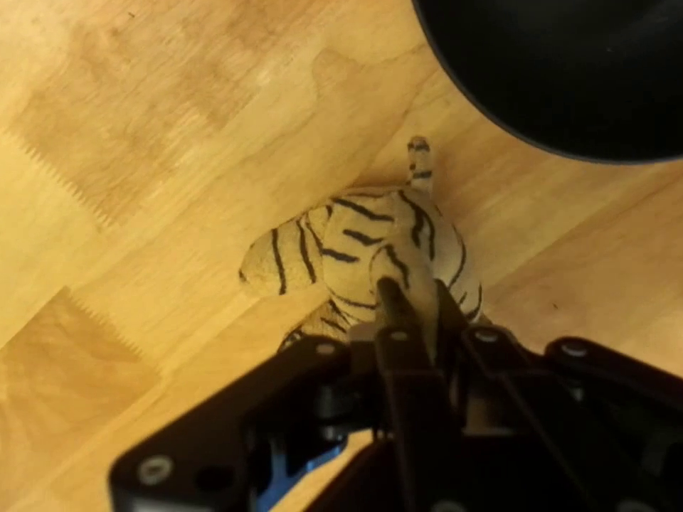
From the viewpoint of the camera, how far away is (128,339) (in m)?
0.296

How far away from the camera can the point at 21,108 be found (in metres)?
0.243

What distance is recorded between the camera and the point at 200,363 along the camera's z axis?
304 millimetres

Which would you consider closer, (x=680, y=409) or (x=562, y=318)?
(x=680, y=409)

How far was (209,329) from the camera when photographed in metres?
0.294

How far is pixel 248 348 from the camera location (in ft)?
0.984

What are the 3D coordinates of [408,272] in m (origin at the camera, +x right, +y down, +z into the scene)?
(0.021, 0.005, 0.166)

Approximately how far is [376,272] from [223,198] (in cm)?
11.8

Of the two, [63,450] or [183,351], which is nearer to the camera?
[183,351]

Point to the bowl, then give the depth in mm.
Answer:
[605, 93], 228 mm

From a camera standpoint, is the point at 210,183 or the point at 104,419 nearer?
the point at 210,183

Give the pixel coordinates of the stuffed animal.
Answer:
[359, 231]

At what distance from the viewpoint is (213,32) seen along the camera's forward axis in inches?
9.12

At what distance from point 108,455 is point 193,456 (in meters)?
0.292

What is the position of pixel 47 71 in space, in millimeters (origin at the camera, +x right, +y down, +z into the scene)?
(-137, -86, 237)

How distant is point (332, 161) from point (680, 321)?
8.26 inches

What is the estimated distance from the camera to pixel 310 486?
0.114 m

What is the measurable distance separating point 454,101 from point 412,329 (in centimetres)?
14.9

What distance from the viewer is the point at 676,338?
0.981ft
